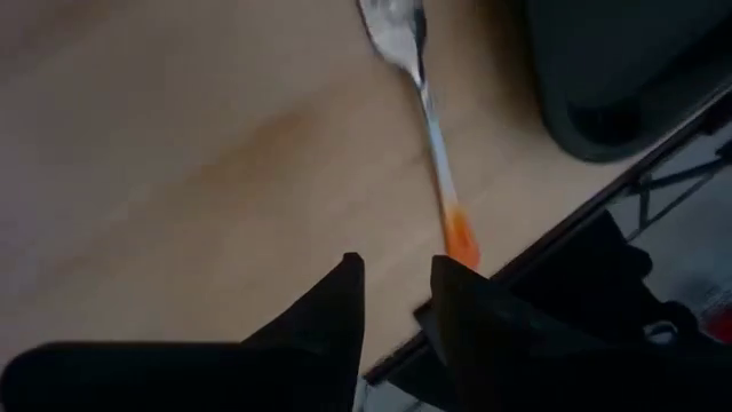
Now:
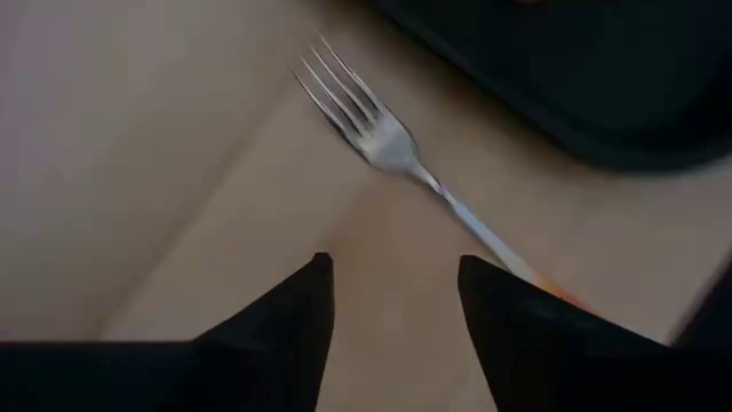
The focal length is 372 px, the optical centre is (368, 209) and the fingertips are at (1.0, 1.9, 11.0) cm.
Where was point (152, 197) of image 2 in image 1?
out of view
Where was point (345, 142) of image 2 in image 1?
[357, 8]
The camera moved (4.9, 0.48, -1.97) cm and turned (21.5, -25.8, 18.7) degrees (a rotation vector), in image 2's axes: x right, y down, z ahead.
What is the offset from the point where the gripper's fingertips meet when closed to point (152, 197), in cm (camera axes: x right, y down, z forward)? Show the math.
Same point in image 1: out of view, so can't triangulate
Depth ≈ 14.9 cm
Right of the camera = (x - centre x) * depth / focal length = (152 - 368) * 14.9 / 372 = -8.7 cm
Down from the camera = (y - centre y) * depth / focal length = (197 - 209) * 14.9 / 372 = -0.5 cm
Offset = (right, down, depth) - fingertips = (-8.7, -0.5, 14.9) - (1.0, 1.9, 11.0) = (-9.7, -2.4, 3.9) cm
Is that point where the fingertips would close? no
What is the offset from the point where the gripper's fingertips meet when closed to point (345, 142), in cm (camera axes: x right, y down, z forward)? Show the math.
Same point in image 1: (357, 8)
Lens distortion: small
Corrected for the turn = (357, 8) rotated by (-21.5, 25.8, -18.7) degrees = (483, 144)
Parallax in x = 483 - 345 = 138 px
Pixels from centre = 483 - 368 = 115 px
Depth = (focal length * move right - pixels from centre * move ahead) / parallax = (372 * 4.9 - 115 * (-1.97)) / 138 = (1822.8 - (-226.55)) / 138 = 2049.35 / 138 = 14.9 cm
Right of the camera = (x - centre x) * depth / focal length = (345 - 368) * 14.9 / 372 = -0.9 cm
Down from the camera = (y - centre y) * depth / focal length = (142 - 209) * 14.9 / 372 = -2.7 cm
Offset = (right, down, depth) - fingertips = (-0.9, -2.7, 14.9) - (1.0, 1.9, 11.0) = (-1.9, -4.6, 3.9) cm
Is that point where the fingertips would close? no
